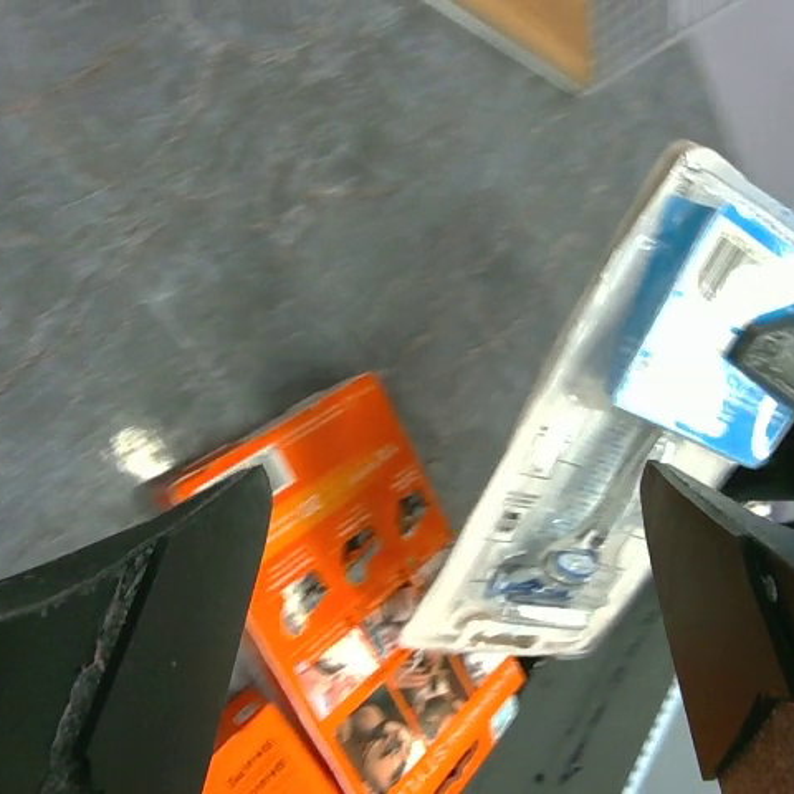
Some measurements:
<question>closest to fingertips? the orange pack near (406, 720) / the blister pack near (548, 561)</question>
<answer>The blister pack.</answer>
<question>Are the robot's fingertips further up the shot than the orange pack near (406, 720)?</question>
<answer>Yes.</answer>
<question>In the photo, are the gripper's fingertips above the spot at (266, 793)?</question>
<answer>Yes.</answer>
